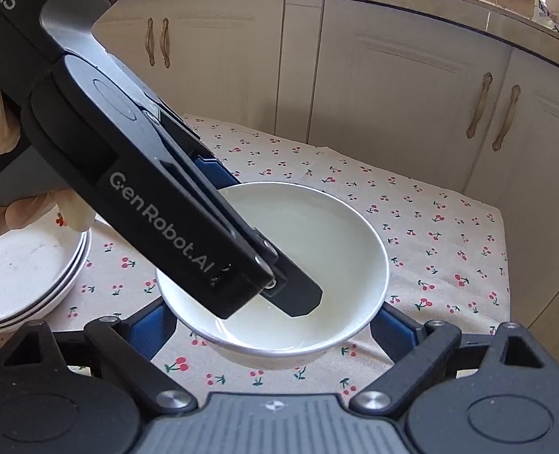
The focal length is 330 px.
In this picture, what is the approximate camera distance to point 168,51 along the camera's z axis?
77.2 cm

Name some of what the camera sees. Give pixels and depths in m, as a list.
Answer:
- cherry-print tablecloth (445, 239): 0.351 m
- white bowl (331, 239): 0.176 m

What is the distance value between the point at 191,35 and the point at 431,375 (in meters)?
0.862

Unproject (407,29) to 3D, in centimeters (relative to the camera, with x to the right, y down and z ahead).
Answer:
(23.8, -36.4, 51.9)

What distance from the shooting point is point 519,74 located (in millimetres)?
454

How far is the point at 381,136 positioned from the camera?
0.669 meters

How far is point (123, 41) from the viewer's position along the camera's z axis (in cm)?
80.9

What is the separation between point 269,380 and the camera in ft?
0.731

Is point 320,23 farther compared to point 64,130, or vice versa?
point 320,23

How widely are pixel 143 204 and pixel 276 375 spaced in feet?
0.640

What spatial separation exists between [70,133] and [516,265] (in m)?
0.873

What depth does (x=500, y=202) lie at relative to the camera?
0.612 metres

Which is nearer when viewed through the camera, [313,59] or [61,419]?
[61,419]

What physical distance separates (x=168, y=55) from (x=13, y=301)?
0.759 meters

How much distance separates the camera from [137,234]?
0.232 ft

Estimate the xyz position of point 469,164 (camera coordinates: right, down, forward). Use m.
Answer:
(0.389, -0.127, 0.609)

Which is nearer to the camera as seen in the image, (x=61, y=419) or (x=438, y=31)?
(x=61, y=419)

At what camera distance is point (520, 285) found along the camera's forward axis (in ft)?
2.255
